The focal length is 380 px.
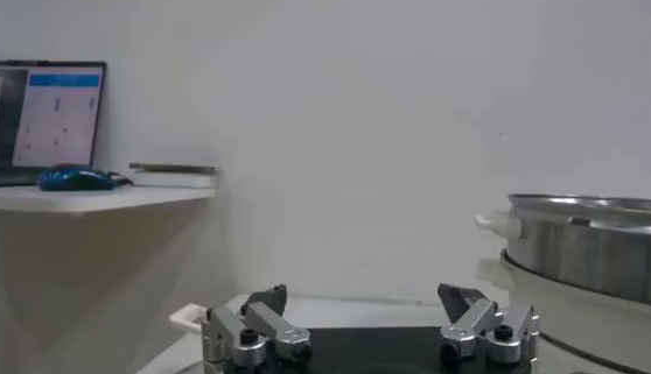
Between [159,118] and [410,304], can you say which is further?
[159,118]

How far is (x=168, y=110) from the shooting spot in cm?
81.0

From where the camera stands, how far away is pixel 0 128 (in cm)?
87.3

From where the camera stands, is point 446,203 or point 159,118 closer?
point 446,203

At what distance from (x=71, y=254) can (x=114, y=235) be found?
12.0 cm

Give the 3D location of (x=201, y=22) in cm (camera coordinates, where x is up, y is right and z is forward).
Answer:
(32.6, -24.6, 78.5)

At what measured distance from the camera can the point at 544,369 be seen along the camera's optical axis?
1.133 ft

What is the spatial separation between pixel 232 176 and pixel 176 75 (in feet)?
0.78

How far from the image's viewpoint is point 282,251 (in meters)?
0.77

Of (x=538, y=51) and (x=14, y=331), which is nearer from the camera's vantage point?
(x=538, y=51)

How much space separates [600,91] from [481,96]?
19.9cm

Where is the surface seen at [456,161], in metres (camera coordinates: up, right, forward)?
(0.047, 0.242, 0.696)

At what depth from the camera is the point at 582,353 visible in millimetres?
320

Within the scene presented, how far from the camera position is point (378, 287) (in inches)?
29.03

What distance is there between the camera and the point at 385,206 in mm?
727

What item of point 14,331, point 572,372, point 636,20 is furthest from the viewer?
point 14,331

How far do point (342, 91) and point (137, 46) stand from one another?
0.44m

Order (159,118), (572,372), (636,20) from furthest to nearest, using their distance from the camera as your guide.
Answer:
(159,118) → (636,20) → (572,372)

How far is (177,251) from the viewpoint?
2.693 feet

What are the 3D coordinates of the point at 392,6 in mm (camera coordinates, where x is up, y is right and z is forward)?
(330, 124, 706)

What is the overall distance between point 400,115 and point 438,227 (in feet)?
0.72

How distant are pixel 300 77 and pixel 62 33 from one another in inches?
21.19

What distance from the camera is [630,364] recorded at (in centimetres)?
29.1
